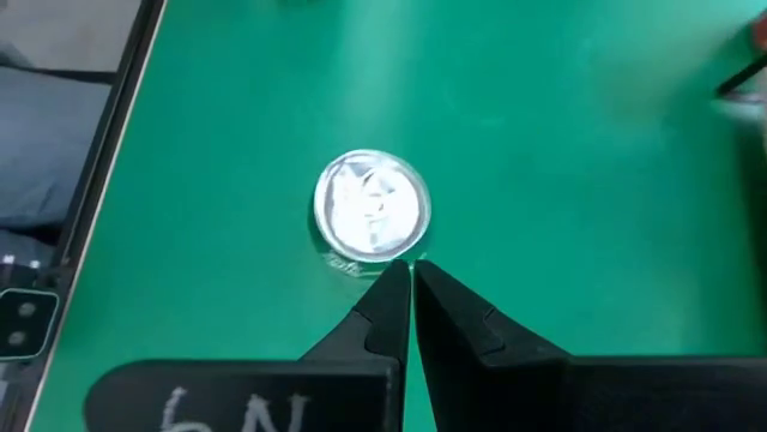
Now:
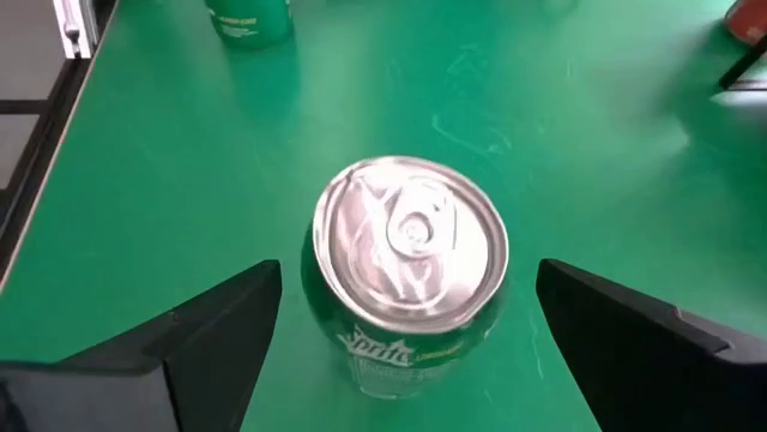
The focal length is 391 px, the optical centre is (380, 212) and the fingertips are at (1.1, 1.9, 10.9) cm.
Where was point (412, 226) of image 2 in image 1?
[372, 200]
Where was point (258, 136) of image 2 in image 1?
[300, 87]
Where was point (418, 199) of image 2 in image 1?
[380, 183]
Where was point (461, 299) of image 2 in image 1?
[392, 246]
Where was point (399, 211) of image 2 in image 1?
[367, 188]
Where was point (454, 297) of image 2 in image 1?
[388, 244]
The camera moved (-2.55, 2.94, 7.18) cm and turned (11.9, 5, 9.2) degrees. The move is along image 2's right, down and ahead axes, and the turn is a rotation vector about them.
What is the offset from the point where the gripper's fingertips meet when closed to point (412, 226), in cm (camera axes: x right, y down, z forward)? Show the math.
Same point in image 1: (372, 200)
Lens distortion: small
Without the rotation = (372, 200) rotated by (-11.9, -5, -9.2) degrees = (342, 286)
Shift in x = 342 - 412 = -70 px
Pixels from centre = 342 - 380 = -38 px
Depth = (focal length × move right - pixels from centre × move ahead) / shift = (391 × (-2.55) - (-38) × 7.18) / (-70) = (-997.05 - (-272.84)) / (-70) = -724.21 / (-70) = 10.3 cm
Right of the camera = (x - centre x) × depth / focal length = (412 - 380) × 10.3 / 391 = 0.8 cm
Down from the camera = (y - centre y) × depth / focal length = (226 - 212) × 10.3 / 391 = 0.4 cm
Offset = (right, down, depth) - fingertips = (0.8, 0.4, 10.3) - (1.1, 1.9, 10.9) = (-0.3, -1.5, -0.6) cm
If I closed now, would that point be between the fingertips? maybe
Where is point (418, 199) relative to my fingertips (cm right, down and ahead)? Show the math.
Same point in image 1: (380, 183)
Lens distortion: small
Without the rotation = (380, 183) rotated by (-11.9, -5, -9.2) degrees = (348, 267)
Shift in x = 348 - 418 = -70 px
Pixels from centre = 348 - 380 = -32 px
Depth = (focal length × move right - pixels from centre × move ahead) / shift = (391 × (-2.55) - (-32) × 7.18) / (-70) = (-997.05 - (-229.76)) / (-70) = -767.29 / (-70) = 11.0 cm
Right of the camera = (x - centre x) × depth / focal length = (418 - 380) × 11.0 / 391 = 1.1 cm
Down from the camera = (y - centre y) × depth / focal length = (199 - 212) × 11.0 / 391 = -0.4 cm
Offset = (right, down, depth) - fingertips = (1.1, -0.4, 11.0) - (1.1, 1.9, 10.9) = (0.0, -2.3, 0.1) cm
If I closed now, would that point be between the fingertips? no
